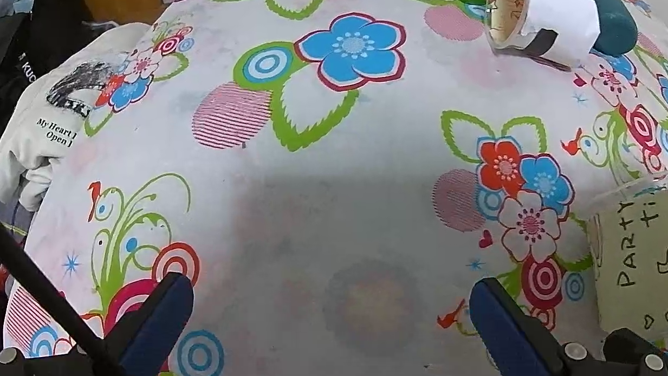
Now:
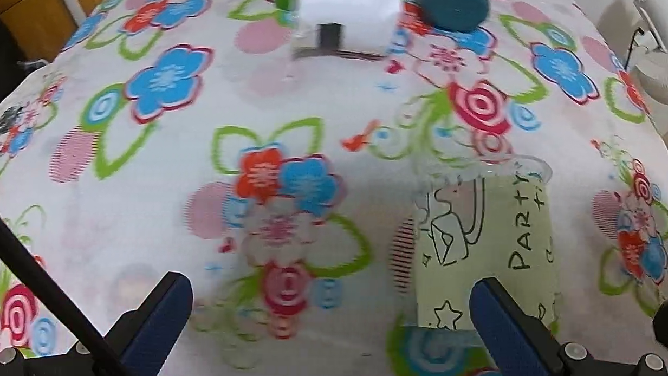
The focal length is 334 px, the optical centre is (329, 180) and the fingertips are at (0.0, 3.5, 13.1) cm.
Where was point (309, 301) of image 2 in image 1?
[563, 295]
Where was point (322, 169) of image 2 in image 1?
[555, 169]
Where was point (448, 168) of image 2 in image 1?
[634, 180]
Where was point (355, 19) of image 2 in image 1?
[568, 31]
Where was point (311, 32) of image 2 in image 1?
[532, 33]
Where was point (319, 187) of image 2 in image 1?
[556, 186]
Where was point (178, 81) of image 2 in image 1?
[372, 51]
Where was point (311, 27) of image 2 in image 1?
[534, 29]
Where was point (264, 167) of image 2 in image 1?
[505, 159]
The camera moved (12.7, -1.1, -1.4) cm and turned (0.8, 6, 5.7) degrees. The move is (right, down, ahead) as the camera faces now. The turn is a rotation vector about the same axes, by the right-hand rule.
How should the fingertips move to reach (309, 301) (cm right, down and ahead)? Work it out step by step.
Same point in image 1: (563, 295)
Lens distortion: too large to triangulate
Depth by eye ≈ 16.6 cm
Right of the camera ≈ -1.1 cm
Down from the camera ≈ 6.3 cm
Offset = (right, down, depth) - fingertips = (-1.1, 6.3, 16.6) - (0.0, 3.5, 13.1) = (-1.1, 2.8, 3.5) cm
Between the fingers? no
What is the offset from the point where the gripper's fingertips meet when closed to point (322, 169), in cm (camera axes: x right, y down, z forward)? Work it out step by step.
Same point in image 1: (555, 169)
Lens distortion: too large to triangulate
Depth by eye ≈ 20.6 cm
Right of the camera = (x - centre x) * depth / focal length = (322 - 329) * 20.6 / 334 = -0.4 cm
Down from the camera = (y - centre y) * depth / focal length = (169 - 180) * 20.6 / 334 = -0.7 cm
Offset = (right, down, depth) - fingertips = (-0.4, -0.7, 20.6) - (0.0, 3.5, 13.1) = (-0.4, -4.2, 7.5) cm
Between the fingers? no
